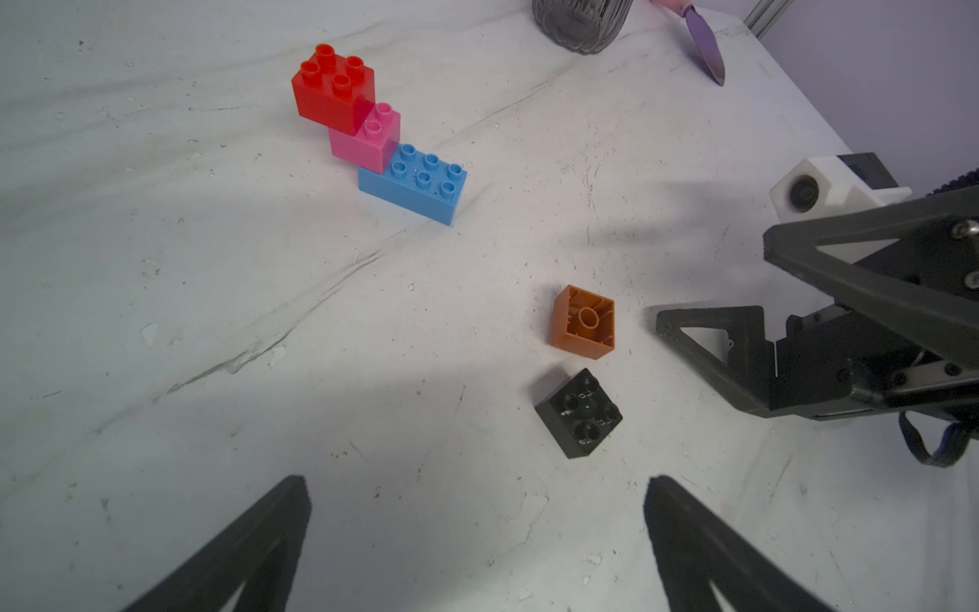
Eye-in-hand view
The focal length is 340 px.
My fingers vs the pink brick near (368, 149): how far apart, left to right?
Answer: I'd say 6.4 centimetres to the left.
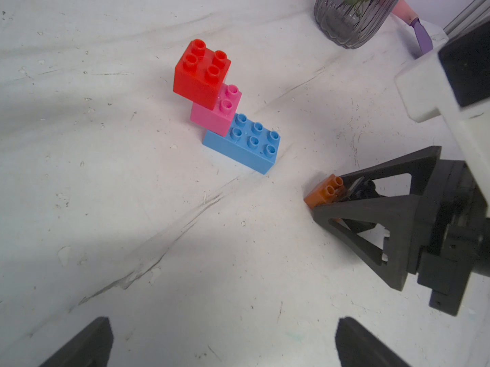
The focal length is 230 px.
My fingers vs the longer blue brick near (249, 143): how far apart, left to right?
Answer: I'd say 1.9 centimetres to the right.
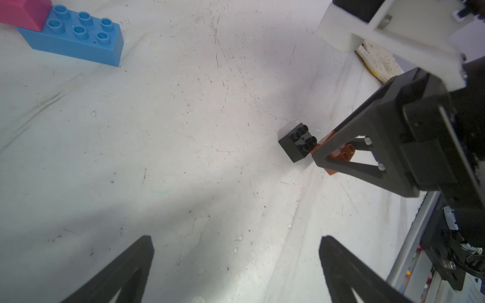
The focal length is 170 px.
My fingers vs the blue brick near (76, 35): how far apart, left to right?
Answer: I'd say 13.3 centimetres to the left.
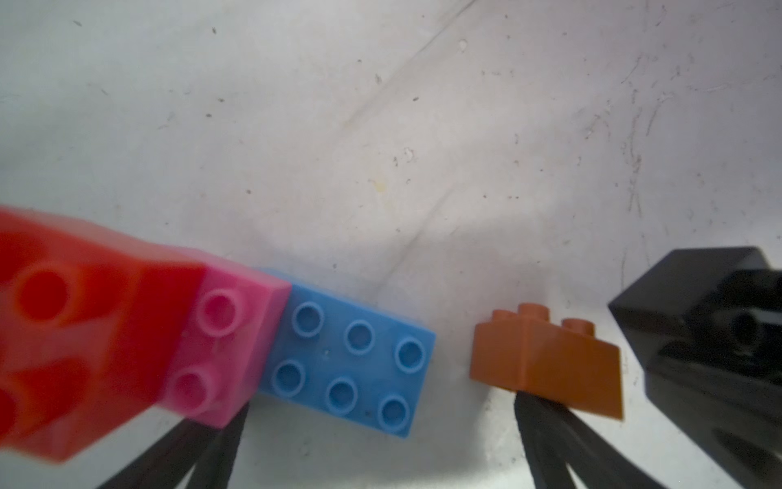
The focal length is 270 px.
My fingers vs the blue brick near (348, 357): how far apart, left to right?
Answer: I'd say 1.1 centimetres to the left.
